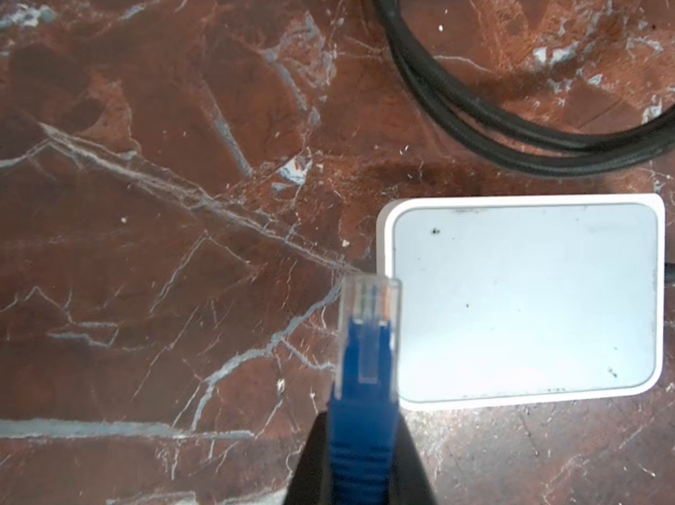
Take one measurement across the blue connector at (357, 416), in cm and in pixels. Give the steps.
Real span ~ 1.3 cm
Opposite edges: (328, 416), (397, 417)
Apparent span = sqrt((397 - 328)**2 + (417 - 416)**2) = 69 px
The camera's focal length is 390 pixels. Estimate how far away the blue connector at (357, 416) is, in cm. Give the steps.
Distance = focal length * real span / apparent span = 390 * 1.3 / 69 = 7.3 cm
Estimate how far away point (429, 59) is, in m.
0.120
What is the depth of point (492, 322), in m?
0.136
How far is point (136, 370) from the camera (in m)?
0.147
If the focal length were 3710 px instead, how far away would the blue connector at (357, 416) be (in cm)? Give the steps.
Distance = focal length * real span / apparent span = 3710 * 1.3 / 69 = 69.9 cm
